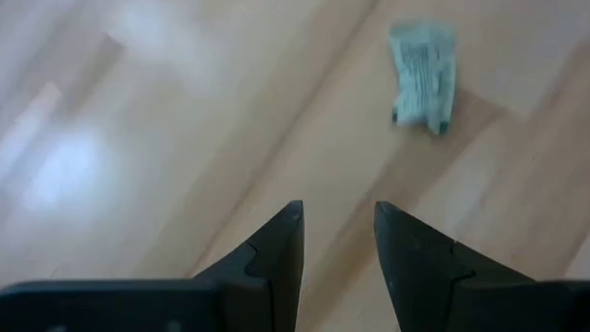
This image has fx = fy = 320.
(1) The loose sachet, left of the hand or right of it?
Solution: Hmm, right.
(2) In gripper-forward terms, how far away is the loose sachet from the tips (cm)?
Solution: Approximately 6.7 centimetres.
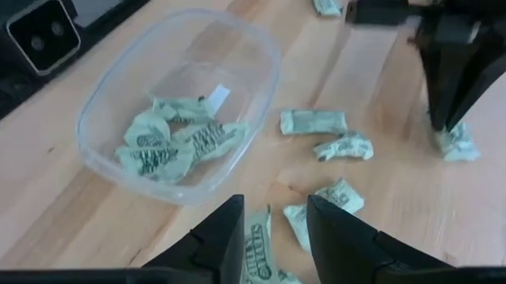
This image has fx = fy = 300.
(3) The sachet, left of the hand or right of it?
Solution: Hmm, right.
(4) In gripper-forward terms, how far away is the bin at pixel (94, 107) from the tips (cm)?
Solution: Approximately 12.2 centimetres.
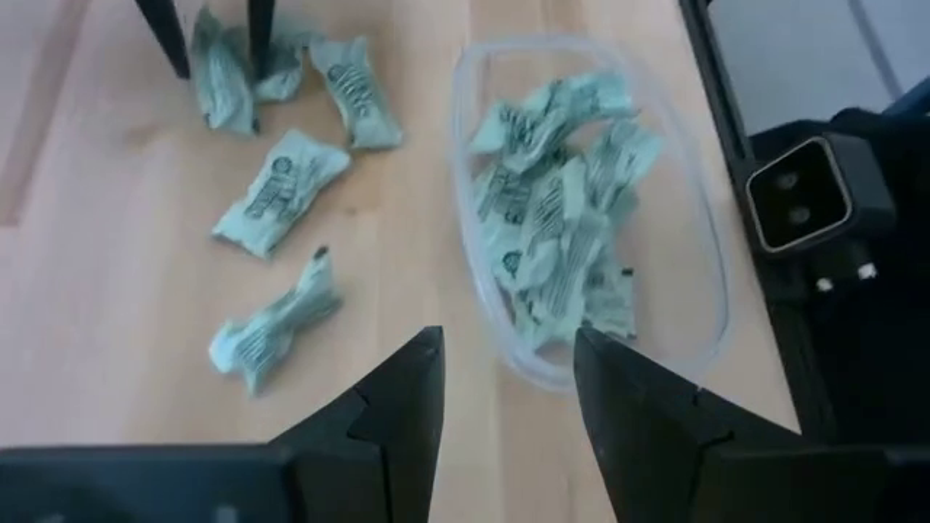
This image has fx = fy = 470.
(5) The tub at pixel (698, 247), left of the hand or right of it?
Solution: Hmm, right.
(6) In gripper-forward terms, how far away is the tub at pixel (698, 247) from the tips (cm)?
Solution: Approximately 12.6 centimetres.
